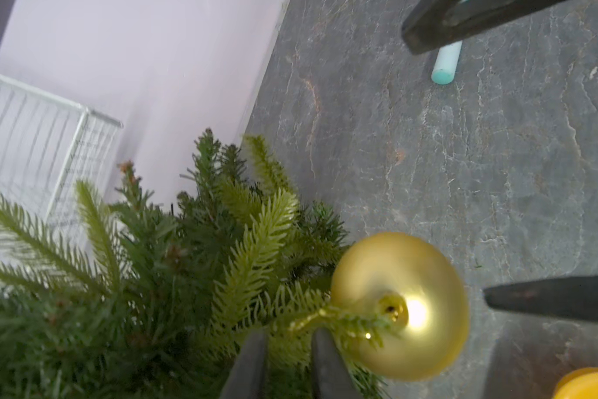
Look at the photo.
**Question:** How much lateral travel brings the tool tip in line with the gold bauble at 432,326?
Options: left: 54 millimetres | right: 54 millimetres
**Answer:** right: 54 millimetres

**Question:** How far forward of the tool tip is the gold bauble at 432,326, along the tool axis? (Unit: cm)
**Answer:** 1.1 centimetres

